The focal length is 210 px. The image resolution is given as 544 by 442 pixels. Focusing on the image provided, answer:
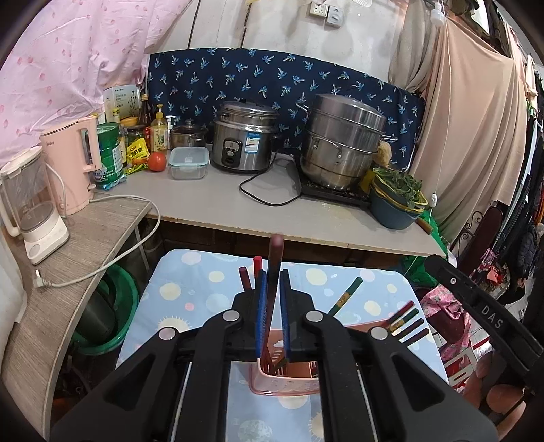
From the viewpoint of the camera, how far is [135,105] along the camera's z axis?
0.748m

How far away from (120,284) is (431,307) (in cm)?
131.4

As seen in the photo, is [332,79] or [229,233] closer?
[229,233]

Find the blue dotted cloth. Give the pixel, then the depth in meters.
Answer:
(190, 292), 0.390 meters

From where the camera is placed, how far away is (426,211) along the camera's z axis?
3.373ft

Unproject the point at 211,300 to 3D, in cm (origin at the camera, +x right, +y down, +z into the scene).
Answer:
(-12.3, 16.0, 38.6)

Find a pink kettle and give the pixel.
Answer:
[71,163]

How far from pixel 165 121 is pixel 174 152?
0.689 ft

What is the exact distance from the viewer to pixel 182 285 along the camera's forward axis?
1.311 feet

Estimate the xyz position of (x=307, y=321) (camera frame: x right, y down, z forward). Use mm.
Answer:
(14, 39, 74)

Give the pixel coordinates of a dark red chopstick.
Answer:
[274, 258]

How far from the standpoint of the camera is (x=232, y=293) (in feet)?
1.346

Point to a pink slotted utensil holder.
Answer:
[286, 384]

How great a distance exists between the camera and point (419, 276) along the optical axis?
789 mm

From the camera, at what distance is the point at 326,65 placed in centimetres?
74.0

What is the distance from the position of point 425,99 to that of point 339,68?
504mm

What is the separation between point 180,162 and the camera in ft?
2.105

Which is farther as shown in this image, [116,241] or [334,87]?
[334,87]

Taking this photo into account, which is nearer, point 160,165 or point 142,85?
point 160,165

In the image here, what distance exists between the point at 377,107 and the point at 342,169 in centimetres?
52.7

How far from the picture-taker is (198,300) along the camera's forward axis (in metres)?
0.379

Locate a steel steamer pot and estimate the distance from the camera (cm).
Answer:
[343, 143], 61.6 cm

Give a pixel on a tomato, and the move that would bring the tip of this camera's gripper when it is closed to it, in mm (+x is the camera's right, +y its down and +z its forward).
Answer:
[157, 160], offset (-425, -254, 536)
